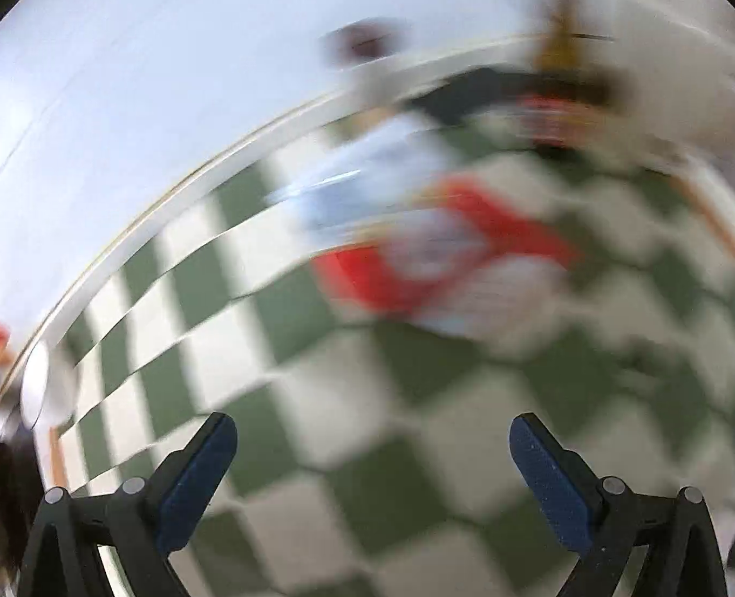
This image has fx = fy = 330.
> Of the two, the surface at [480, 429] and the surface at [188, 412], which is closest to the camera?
the surface at [480, 429]
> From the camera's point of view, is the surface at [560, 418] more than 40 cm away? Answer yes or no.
no
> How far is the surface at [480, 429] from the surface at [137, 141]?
39.8 cm
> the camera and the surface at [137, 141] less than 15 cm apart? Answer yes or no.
no
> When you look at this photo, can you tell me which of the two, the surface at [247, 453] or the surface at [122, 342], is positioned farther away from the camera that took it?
the surface at [122, 342]
